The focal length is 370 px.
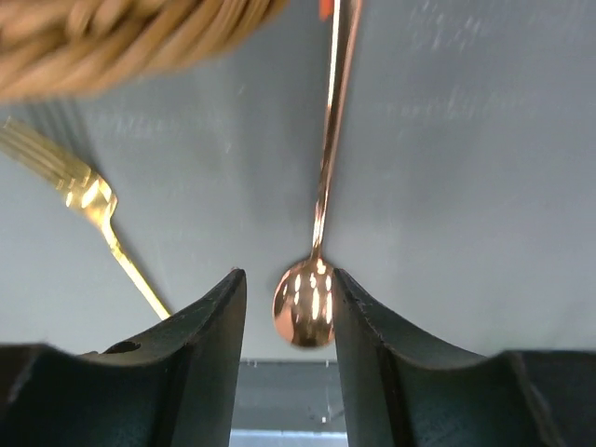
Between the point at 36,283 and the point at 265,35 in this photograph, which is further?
the point at 36,283

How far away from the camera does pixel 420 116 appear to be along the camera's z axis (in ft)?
0.43

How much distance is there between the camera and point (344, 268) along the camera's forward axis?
18.7 cm

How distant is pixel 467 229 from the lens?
165 mm

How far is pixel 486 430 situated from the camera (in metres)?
0.04

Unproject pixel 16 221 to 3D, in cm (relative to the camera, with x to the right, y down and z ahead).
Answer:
(-14.0, -0.3, 18.0)

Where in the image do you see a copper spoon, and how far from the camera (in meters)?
[304,312], 0.186 meters

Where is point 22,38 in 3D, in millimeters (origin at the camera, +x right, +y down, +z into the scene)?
(-49, -33, 64)

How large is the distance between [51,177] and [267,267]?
107 millimetres

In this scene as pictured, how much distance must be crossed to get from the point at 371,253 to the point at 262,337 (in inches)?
3.97

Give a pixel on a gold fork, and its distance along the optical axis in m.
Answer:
[93, 210], 0.169 m

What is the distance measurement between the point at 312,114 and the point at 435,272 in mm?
105

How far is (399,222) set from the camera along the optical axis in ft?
0.54

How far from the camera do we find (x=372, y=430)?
0.244ft

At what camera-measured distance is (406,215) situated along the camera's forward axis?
16.2 centimetres

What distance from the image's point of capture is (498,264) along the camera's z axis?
0.18m

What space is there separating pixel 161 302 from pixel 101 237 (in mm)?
54

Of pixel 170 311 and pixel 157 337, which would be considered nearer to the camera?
pixel 157 337

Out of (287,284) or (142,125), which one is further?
(287,284)
